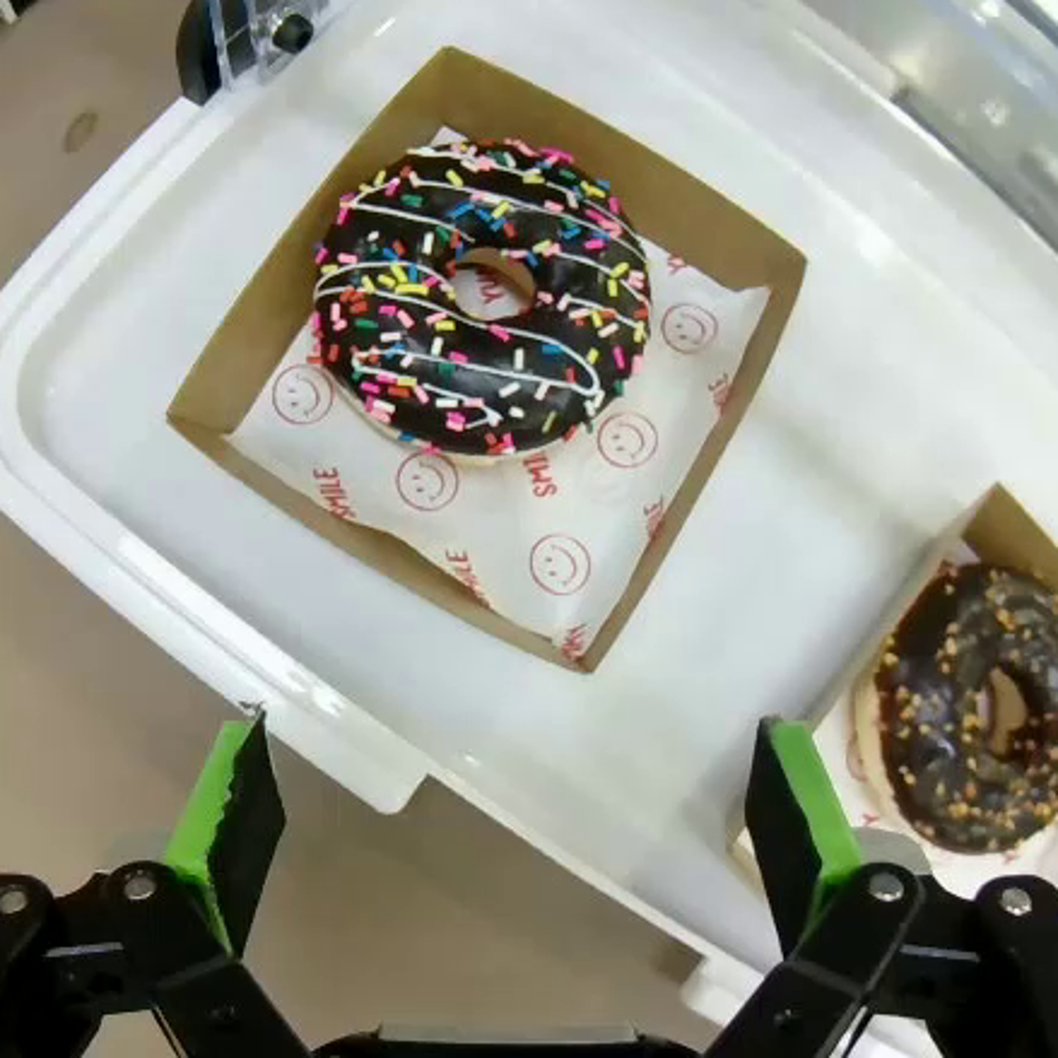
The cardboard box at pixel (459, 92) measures 13 cm across.
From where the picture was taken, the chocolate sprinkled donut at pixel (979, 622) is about 23 cm away.
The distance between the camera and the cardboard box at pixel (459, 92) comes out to 25 cm.
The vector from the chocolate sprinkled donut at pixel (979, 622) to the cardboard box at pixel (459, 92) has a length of 23 cm.
